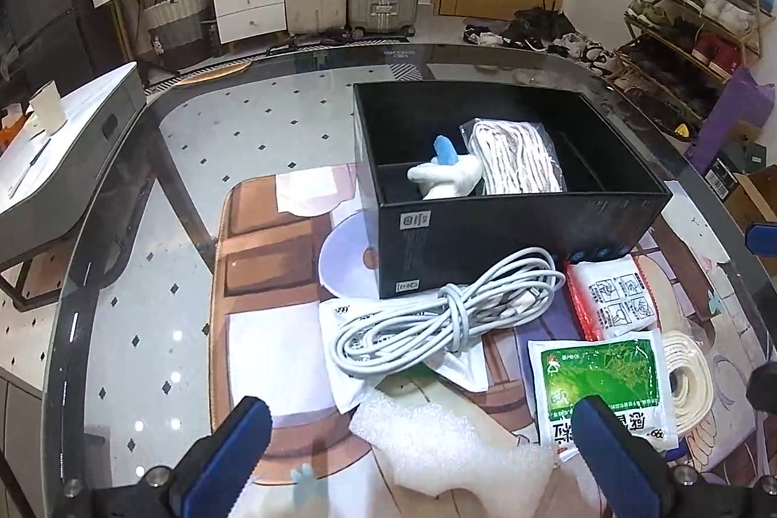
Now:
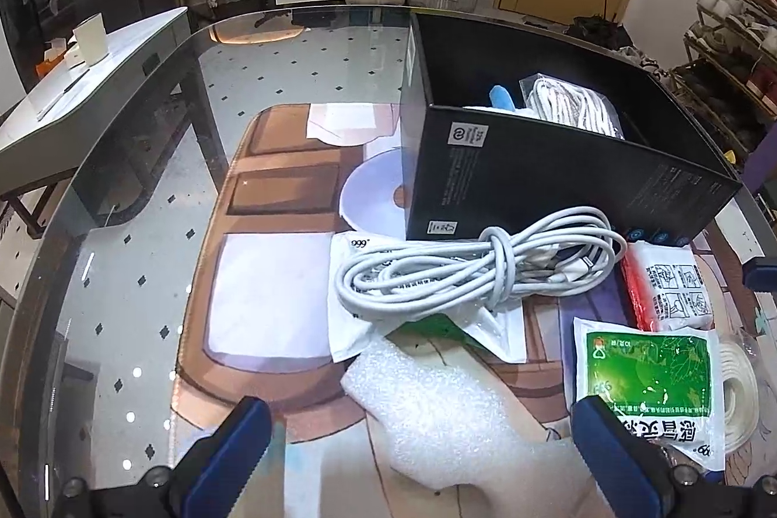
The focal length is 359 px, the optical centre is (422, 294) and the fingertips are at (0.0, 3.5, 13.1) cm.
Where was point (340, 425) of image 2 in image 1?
[353, 458]
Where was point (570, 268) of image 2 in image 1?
[519, 301]
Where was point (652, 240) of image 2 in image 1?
[594, 257]
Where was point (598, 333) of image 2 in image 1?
[550, 351]
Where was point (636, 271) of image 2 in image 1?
[580, 290]
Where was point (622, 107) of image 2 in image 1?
[560, 129]
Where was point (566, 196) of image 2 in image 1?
[508, 241]
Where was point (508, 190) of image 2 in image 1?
[458, 246]
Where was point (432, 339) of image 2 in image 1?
[413, 379]
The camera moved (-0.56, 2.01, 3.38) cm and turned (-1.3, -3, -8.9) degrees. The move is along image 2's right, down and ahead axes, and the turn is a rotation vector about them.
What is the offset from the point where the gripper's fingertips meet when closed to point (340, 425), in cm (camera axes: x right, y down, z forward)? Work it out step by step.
Same point in image 1: (353, 458)
Lens distortion: too large to triangulate
Depth by eye: about 12.3 cm
Right of the camera: about -3.0 cm
Down from the camera: about 4.8 cm
From the fingertips = (right, down, depth) - fingertips = (-3.0, 4.8, 12.3) - (0.0, 3.5, 13.1) = (-3.0, 1.3, -0.8) cm
Between the fingers? maybe
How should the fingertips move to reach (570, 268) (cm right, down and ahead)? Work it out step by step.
Same point in image 1: (519, 301)
Lens distortion: small
Without the rotation = (519, 301) rotated by (1.3, 3, 8.9) degrees = (538, 310)
Disparity in y = 310 - 268 = 42 px
Pixels from centre = 310 - 294 = 16 px
Depth = (focal length * move down - pixels from centre * move ahead) / disparity = (359 * 2.01 - 16 * 3.38) / 42 = (721.59 - 54.08) / 42 = 667.51 / 42 = 15.9 cm
Right of the camera: about 7.0 cm
Down from the camera: about -1.2 cm
From the fingertips = (right, down, depth) - fingertips = (7.0, -1.2, 15.9) - (0.0, 3.5, 13.1) = (7.0, -4.7, 2.8) cm
Between the fingers? no
